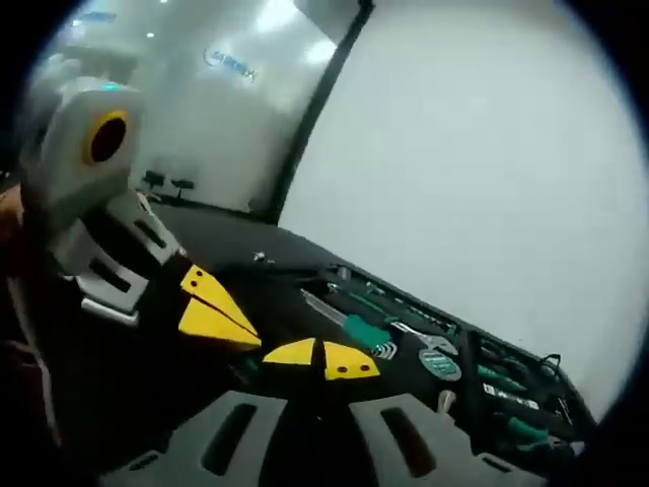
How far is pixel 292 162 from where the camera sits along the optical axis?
2.835 ft

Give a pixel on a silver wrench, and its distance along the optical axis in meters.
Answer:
[416, 333], 0.232 meters

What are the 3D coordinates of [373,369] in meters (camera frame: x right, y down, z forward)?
(0.021, 0.052, 0.075)

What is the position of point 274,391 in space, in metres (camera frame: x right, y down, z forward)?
(-0.017, 0.052, 0.060)

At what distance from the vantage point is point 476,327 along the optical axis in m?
0.432

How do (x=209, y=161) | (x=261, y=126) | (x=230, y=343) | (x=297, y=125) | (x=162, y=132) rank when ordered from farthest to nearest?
(x=297, y=125), (x=261, y=126), (x=209, y=161), (x=162, y=132), (x=230, y=343)

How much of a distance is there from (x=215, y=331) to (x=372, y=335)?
0.158 meters

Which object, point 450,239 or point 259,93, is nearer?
point 450,239

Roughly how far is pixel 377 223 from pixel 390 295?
33.9 cm

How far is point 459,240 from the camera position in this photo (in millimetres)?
502

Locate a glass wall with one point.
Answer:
(218,112)

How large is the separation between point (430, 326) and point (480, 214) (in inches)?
15.52

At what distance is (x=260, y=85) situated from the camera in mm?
620

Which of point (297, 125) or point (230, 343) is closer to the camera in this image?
point (230, 343)

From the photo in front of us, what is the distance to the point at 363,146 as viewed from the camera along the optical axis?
0.700 metres

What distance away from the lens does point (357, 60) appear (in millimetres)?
743

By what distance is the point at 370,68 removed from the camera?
0.700 metres

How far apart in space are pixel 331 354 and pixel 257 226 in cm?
64.3

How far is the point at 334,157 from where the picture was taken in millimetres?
770

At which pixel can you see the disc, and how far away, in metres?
(438, 363), 0.165 metres
